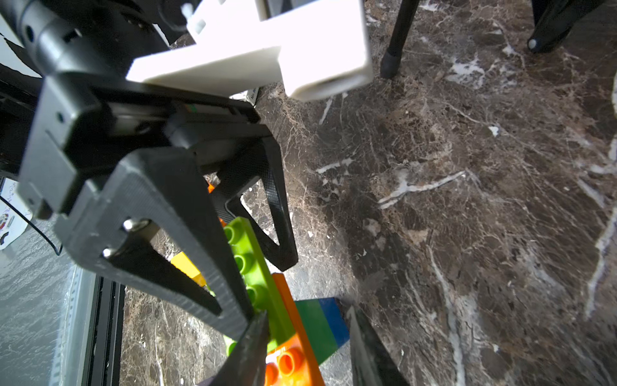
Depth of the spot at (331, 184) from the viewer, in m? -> 0.221 m
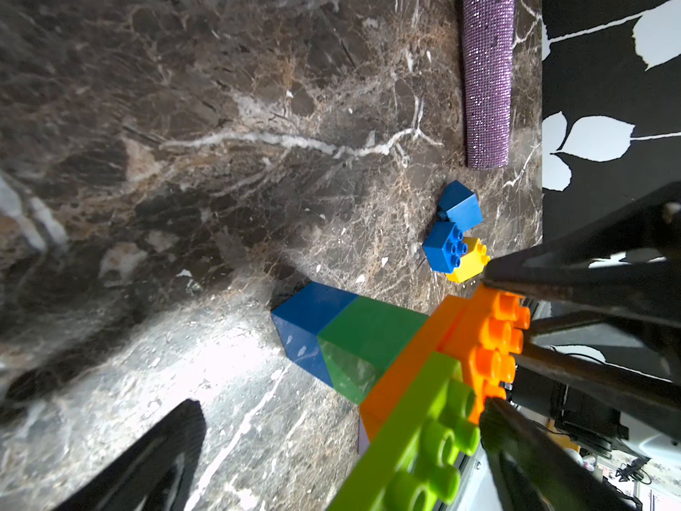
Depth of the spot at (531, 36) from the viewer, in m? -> 0.411 m
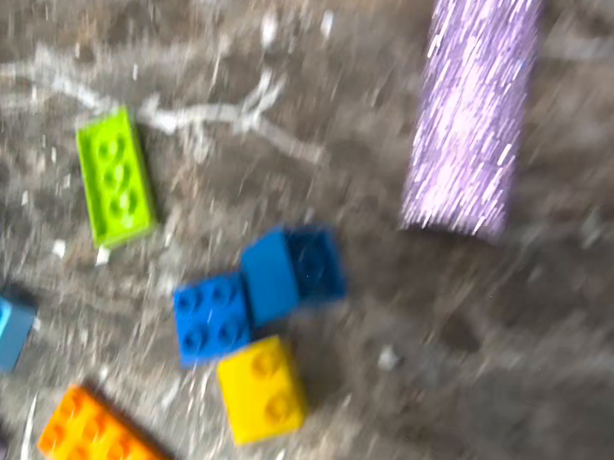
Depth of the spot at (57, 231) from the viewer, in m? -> 0.224 m
